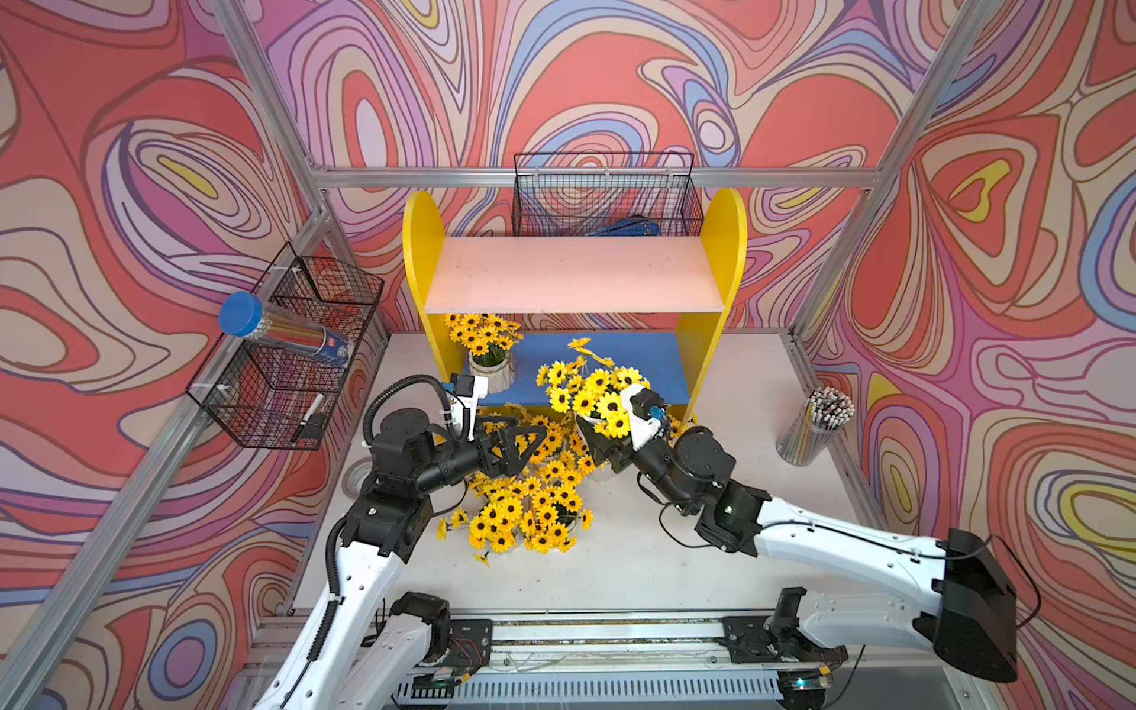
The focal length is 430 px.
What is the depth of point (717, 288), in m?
0.73
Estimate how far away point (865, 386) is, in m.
0.99
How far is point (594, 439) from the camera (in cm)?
62.7
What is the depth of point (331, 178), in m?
0.90
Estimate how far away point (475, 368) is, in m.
0.87
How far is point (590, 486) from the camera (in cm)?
93.7
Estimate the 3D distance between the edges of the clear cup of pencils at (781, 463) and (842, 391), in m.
0.21
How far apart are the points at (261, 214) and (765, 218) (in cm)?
104.1
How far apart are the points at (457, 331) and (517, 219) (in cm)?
29.0
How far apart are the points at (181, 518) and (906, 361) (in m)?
1.27
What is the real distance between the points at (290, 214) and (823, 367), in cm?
131.9
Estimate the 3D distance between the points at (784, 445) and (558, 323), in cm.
65.9
